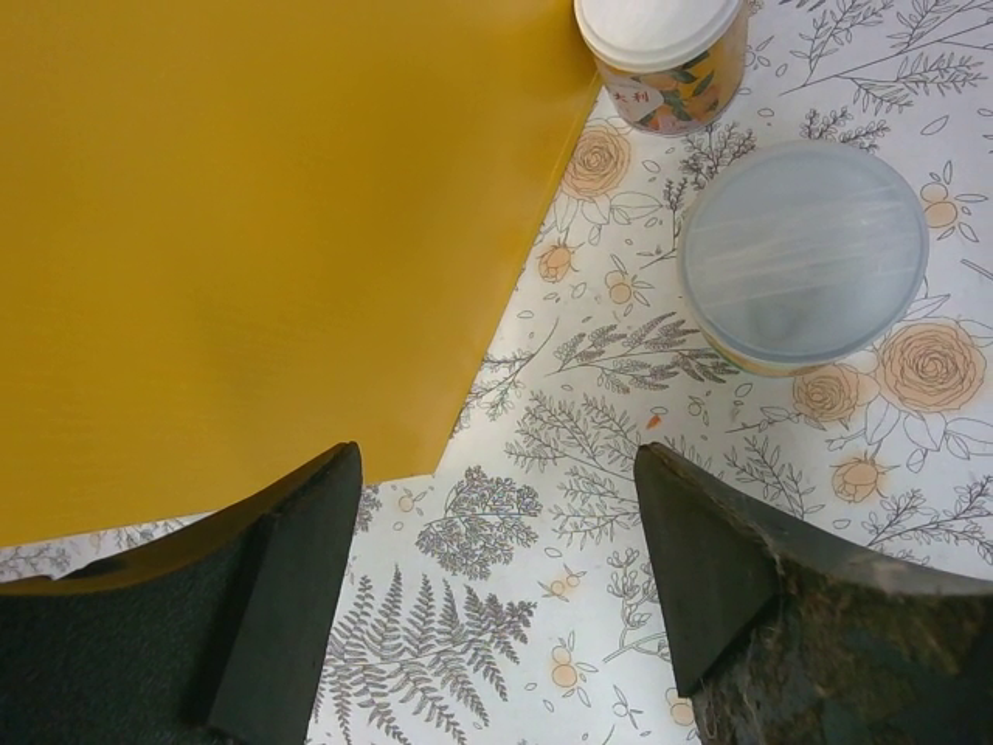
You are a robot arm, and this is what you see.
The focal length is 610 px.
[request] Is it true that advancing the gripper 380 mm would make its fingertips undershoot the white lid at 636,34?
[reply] no
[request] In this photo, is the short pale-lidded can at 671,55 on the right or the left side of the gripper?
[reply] right
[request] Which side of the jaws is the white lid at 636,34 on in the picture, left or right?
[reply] right
